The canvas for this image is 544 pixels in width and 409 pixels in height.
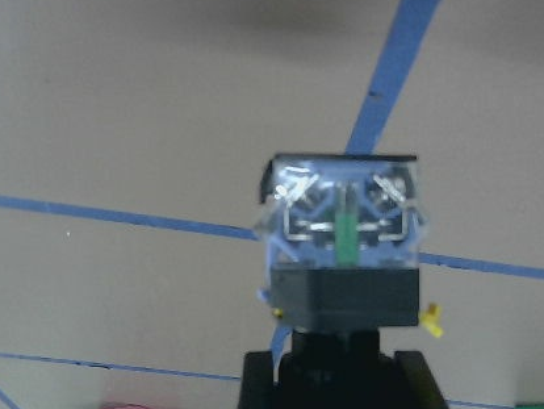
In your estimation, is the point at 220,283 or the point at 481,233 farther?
the point at 220,283

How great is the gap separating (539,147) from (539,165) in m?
0.010

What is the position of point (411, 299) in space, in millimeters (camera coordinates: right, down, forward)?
(30, 21, 132)

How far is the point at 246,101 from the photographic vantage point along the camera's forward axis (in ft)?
0.660

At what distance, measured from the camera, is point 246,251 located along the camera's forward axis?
0.292 meters

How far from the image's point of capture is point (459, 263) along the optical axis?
0.940 feet

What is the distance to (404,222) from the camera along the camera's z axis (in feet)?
0.441

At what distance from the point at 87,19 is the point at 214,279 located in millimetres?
173

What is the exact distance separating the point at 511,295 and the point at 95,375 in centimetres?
33.8

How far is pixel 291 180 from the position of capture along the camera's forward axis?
0.136 m

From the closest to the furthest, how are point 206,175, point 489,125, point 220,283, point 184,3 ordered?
point 184,3 < point 489,125 < point 206,175 < point 220,283

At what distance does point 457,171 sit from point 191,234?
0.122 metres

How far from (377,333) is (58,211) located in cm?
17.9

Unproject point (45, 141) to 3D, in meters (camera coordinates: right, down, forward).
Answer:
(-0.083, -0.023, 0.228)

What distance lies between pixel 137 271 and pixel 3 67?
5.78 inches

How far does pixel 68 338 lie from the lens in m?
0.422

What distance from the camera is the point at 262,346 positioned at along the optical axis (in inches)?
16.02

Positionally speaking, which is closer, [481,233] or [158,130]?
[158,130]

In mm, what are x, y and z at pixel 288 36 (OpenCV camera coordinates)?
(5, -48, 176)

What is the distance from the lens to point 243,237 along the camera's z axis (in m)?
0.280

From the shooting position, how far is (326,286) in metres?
0.132

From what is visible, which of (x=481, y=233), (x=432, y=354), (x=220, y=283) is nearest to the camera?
(x=481, y=233)

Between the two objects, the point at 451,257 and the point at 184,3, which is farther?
the point at 451,257
